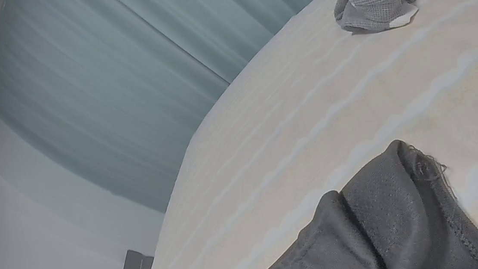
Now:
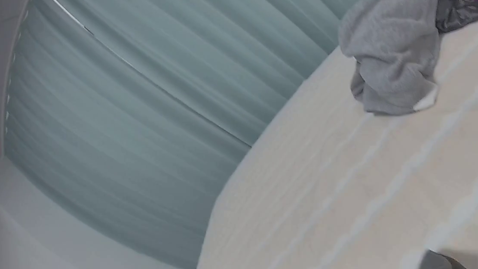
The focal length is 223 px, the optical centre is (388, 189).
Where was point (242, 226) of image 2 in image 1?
[213, 152]
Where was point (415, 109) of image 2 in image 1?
[391, 26]
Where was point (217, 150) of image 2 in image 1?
[197, 86]
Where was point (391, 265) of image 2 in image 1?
[341, 158]
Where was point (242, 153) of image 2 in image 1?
[222, 90]
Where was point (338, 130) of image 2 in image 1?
[315, 52]
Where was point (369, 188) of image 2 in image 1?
[334, 95]
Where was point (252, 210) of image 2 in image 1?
[224, 136]
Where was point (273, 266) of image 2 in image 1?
[235, 180]
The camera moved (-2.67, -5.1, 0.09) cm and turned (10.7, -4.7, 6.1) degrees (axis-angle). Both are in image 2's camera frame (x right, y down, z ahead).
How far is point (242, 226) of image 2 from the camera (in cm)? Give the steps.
In image 1: (213, 152)
Lens distortion: too large to triangulate
Estimated depth: about 50.6 cm
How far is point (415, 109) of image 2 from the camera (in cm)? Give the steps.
In image 1: (391, 26)
Lens distortion: too large to triangulate
Estimated depth: about 25.5 cm
